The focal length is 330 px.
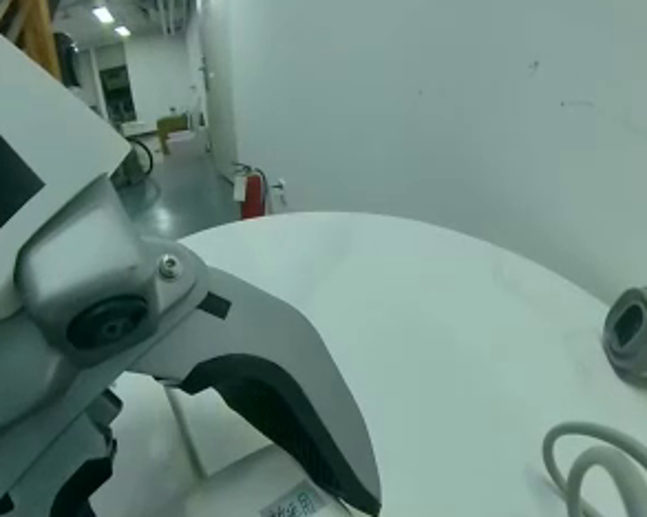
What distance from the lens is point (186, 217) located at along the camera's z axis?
254.5 cm

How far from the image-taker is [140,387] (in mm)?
202

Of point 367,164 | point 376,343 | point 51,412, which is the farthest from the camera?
point 367,164

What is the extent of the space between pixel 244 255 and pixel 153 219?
255.6 cm

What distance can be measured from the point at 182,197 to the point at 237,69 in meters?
1.285

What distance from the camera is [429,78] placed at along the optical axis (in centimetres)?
58.4

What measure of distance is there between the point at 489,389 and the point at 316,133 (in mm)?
1027

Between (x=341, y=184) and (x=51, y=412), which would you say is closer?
(x=51, y=412)

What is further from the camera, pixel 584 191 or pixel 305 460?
pixel 584 191

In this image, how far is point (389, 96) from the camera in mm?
706

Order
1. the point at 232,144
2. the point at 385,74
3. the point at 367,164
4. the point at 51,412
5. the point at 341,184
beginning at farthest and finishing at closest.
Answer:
1. the point at 232,144
2. the point at 341,184
3. the point at 367,164
4. the point at 385,74
5. the point at 51,412

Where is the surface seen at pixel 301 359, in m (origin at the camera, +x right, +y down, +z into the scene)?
(-0.008, 0.037, 0.120)

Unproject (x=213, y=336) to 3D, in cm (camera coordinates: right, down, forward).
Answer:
(-3.8, 2.5, 10.8)

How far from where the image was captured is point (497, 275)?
1.089ft

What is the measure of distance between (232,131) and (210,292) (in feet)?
8.213

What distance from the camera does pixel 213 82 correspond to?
276.9 centimetres

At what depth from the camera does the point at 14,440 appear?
6.5cm

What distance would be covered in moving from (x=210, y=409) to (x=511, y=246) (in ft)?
1.484

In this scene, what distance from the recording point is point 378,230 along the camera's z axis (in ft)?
1.355

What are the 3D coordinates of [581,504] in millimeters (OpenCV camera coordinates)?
(154, 128, 126)

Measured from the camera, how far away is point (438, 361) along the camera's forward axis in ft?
0.749

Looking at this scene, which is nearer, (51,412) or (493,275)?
(51,412)

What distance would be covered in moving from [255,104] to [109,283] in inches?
75.05
